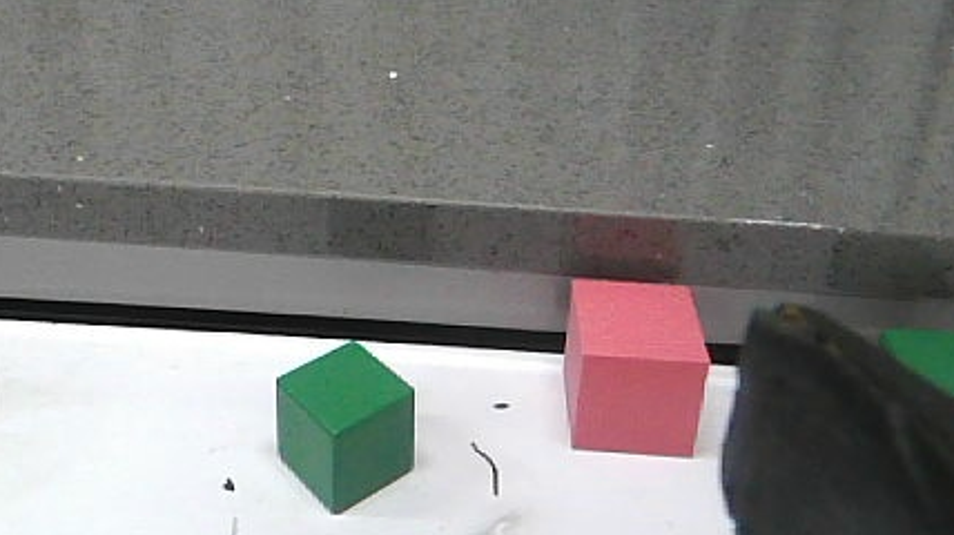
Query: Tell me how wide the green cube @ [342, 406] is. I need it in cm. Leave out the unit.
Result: 7.3
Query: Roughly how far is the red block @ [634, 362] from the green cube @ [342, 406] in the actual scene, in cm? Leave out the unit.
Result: 14.0
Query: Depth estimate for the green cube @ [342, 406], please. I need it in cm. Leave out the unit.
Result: 50.2
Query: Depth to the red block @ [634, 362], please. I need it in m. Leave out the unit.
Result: 0.519
